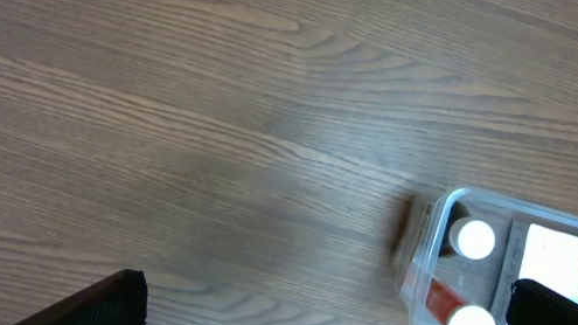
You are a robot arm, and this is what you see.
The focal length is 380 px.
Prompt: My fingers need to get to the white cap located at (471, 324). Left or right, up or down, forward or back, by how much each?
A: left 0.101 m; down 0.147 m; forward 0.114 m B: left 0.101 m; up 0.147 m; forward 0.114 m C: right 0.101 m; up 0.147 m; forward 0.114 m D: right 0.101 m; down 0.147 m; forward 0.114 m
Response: D

